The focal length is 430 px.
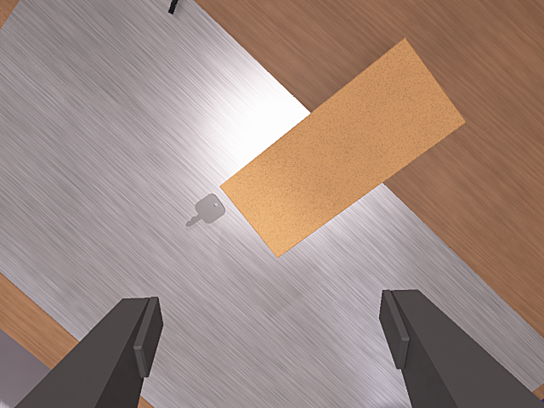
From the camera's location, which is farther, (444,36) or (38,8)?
(38,8)

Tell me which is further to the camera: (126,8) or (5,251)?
(5,251)

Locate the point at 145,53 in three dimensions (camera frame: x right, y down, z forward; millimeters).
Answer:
(-121, -143, 409)

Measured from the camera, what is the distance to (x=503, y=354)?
431mm

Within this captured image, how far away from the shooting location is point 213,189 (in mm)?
429

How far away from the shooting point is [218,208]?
42.9 cm

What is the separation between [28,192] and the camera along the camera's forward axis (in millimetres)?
454

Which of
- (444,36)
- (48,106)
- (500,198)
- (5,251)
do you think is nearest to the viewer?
(444,36)

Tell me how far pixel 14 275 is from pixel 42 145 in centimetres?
15.4

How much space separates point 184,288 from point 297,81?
0.243 metres

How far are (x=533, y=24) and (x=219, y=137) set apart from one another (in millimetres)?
293

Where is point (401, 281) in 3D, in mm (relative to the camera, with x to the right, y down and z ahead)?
(129, 78, 427)

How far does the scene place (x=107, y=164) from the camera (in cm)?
43.7

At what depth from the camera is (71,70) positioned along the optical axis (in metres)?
0.420

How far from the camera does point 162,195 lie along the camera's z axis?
43.7 cm

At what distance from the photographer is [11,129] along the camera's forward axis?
441mm

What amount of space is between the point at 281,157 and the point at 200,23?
150mm
